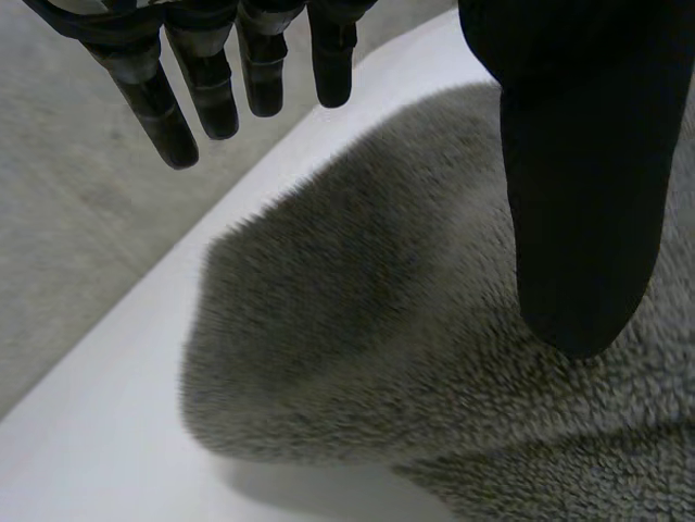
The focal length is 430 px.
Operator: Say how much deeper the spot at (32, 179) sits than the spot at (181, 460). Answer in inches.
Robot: by 8.3 inches
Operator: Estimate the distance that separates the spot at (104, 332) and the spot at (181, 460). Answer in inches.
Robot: The distance is about 11.2 inches.
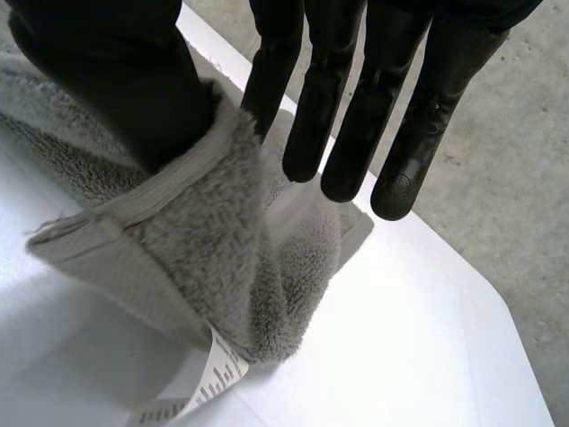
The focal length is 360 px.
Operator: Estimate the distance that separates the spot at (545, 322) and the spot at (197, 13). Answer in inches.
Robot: The distance is about 33.6 inches.
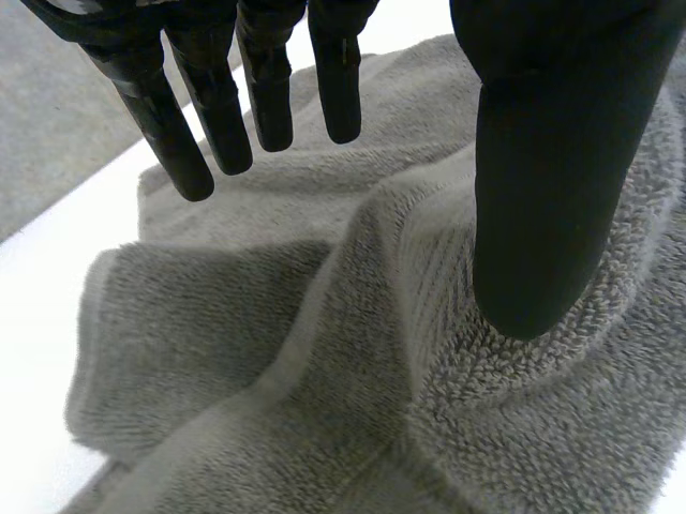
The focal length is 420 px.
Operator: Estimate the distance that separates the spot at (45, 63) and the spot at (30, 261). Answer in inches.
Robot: The distance is about 9.9 inches.
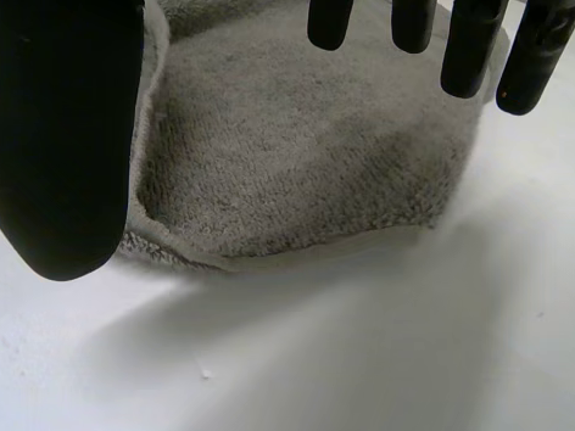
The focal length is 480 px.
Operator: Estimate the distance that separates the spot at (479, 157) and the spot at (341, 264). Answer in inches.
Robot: The distance is about 6.0 inches.
